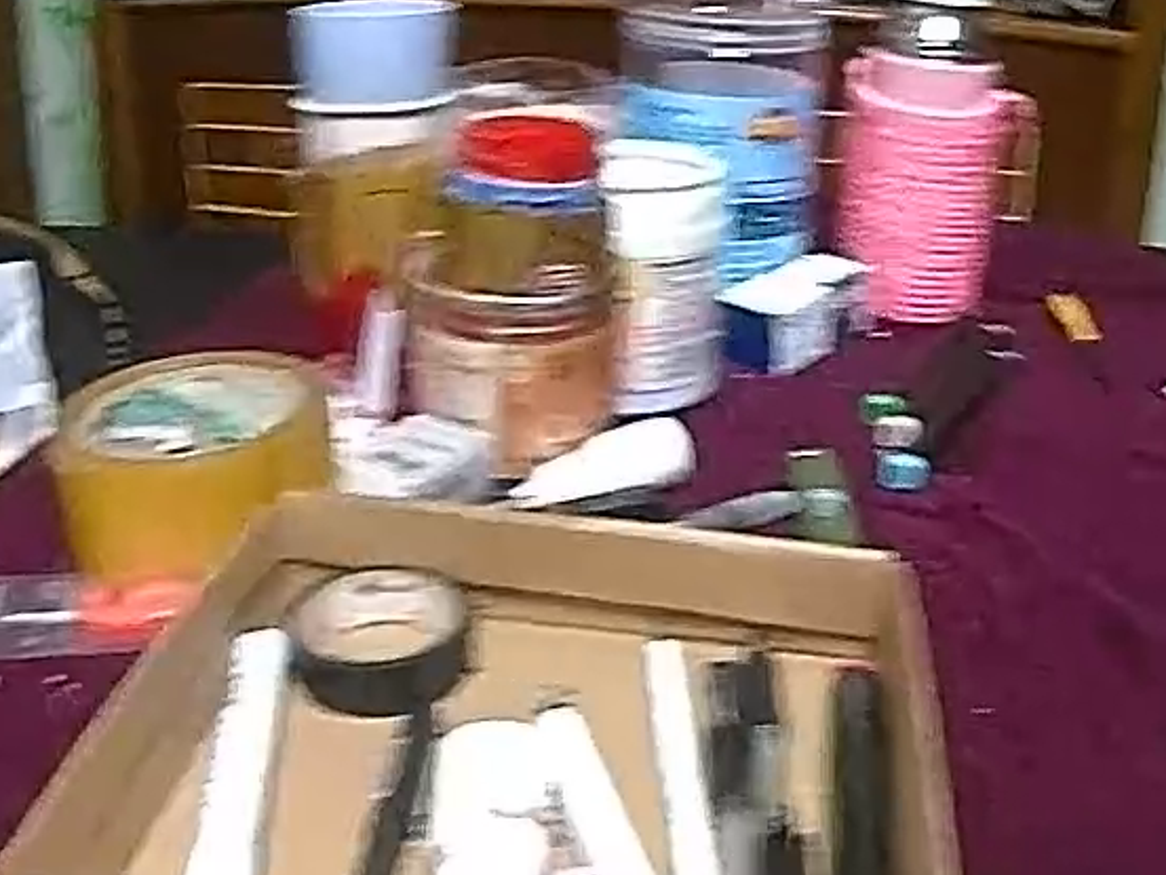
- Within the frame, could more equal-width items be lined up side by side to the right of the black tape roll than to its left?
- yes
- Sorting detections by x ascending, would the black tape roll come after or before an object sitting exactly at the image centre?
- before
